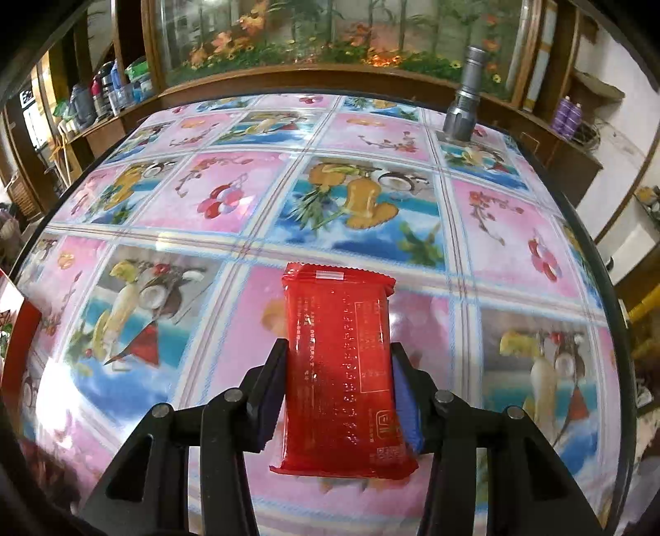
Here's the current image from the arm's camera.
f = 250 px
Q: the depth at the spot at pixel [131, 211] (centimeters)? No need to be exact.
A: Roughly 19 cm.
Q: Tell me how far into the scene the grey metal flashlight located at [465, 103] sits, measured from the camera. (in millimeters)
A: The camera is 254 mm from the grey metal flashlight located at [465, 103].
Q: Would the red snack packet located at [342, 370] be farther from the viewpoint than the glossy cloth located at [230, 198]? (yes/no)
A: no
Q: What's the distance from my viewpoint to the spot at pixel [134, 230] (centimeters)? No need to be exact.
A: Somewhere near 17 cm.
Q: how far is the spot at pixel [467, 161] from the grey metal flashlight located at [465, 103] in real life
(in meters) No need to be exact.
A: 0.10 m
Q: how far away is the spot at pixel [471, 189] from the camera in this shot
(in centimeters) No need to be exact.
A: Close to 22 cm.
